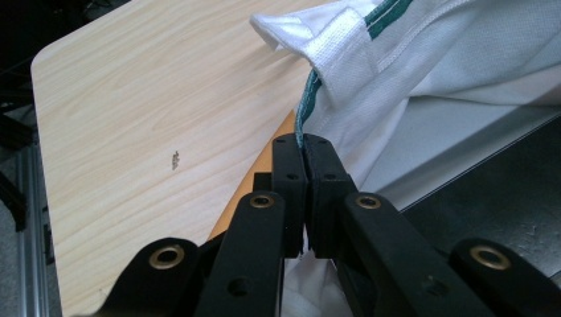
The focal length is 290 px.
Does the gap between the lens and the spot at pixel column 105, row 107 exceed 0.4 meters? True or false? false
